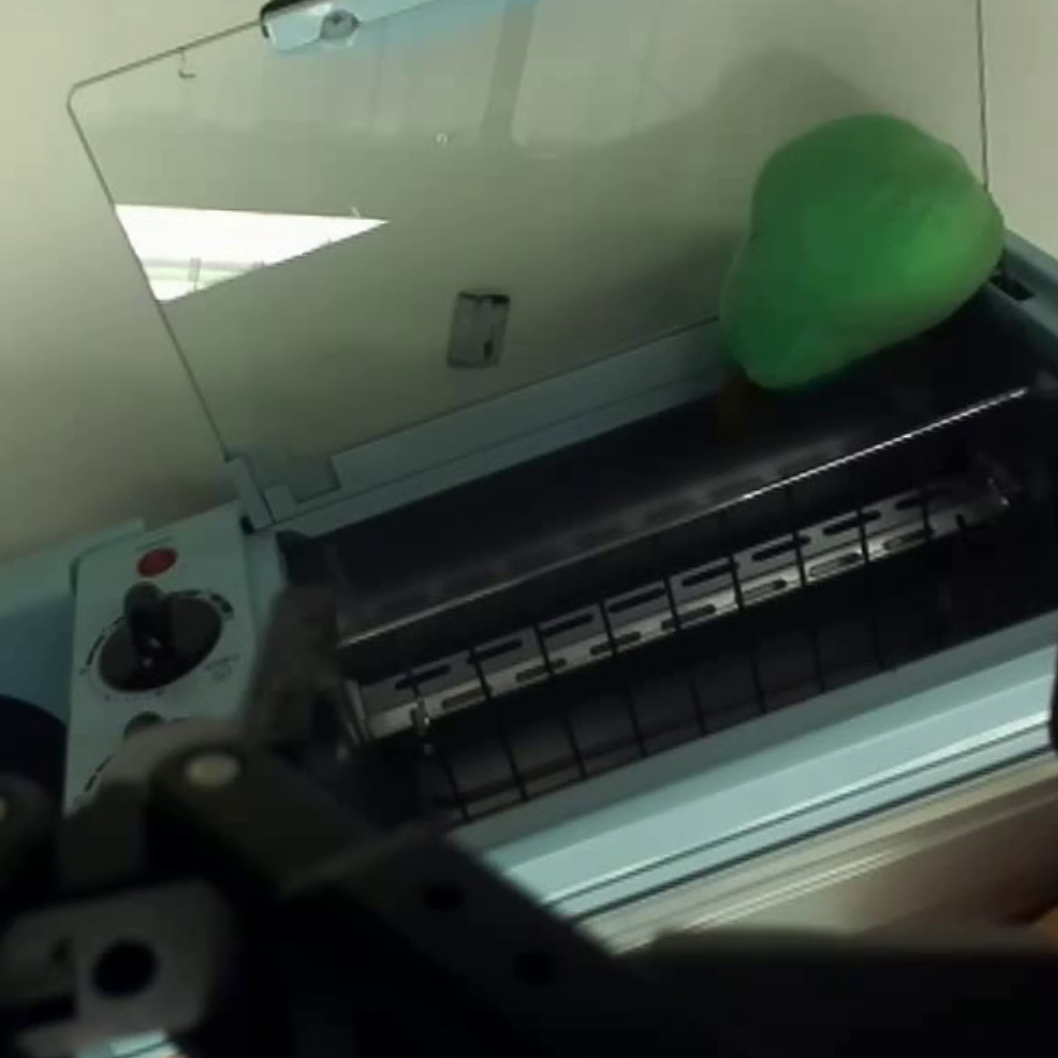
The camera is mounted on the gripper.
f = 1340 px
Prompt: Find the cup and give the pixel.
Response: I don't see any cup in this image.

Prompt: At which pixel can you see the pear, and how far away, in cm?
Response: 863,257, 35.0 centimeters

